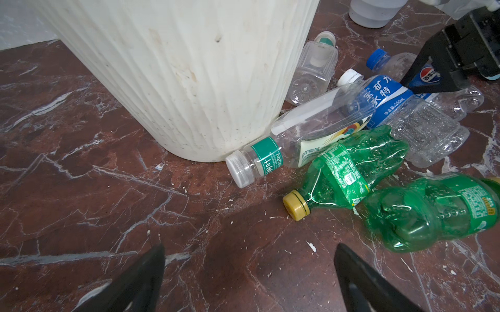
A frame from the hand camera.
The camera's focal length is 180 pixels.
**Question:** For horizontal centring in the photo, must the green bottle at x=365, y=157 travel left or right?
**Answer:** Left.

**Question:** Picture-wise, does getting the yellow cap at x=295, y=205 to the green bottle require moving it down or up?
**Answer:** Up.

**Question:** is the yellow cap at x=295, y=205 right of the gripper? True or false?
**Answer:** True.

